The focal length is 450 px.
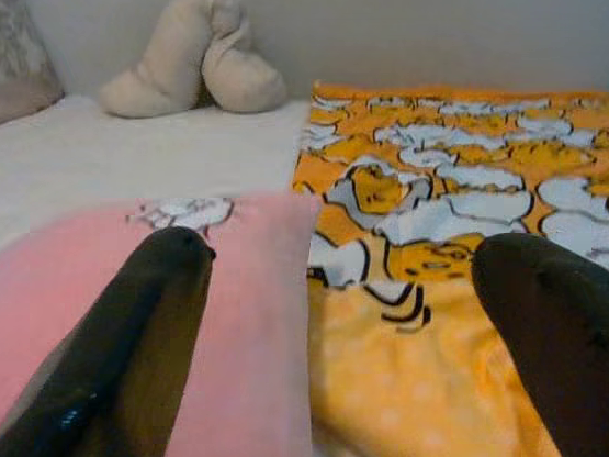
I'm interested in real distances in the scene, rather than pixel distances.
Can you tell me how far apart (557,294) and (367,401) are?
232mm

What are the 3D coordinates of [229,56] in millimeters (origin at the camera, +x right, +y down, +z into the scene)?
(-184, -423, 1086)

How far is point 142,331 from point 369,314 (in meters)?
0.314

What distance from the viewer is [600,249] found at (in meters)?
0.486

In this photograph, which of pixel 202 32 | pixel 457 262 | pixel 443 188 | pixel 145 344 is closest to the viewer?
pixel 145 344

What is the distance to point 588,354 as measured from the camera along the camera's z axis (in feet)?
0.223

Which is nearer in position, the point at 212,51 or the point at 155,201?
the point at 155,201

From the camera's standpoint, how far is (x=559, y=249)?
0.279ft

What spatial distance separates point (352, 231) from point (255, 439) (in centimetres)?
34.6

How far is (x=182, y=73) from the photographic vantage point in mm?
1108

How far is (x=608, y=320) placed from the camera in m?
0.066

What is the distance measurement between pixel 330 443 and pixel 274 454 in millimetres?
106

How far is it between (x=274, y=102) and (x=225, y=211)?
2.854 feet

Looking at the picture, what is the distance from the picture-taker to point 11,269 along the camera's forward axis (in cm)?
25.3

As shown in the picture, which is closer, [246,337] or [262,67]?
[246,337]

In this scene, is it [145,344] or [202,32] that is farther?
[202,32]

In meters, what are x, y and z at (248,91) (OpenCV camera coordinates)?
(-0.136, -0.331, 1.073)

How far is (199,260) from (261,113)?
1.058 m

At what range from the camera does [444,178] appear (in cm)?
68.3

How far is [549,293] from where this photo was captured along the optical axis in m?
0.077

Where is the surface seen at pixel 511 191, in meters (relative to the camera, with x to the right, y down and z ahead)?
(0.296, -0.053, 0.632)

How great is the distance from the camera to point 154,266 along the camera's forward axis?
83mm

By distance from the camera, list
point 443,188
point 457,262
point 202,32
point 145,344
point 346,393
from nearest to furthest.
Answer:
point 145,344 < point 346,393 < point 457,262 < point 443,188 < point 202,32
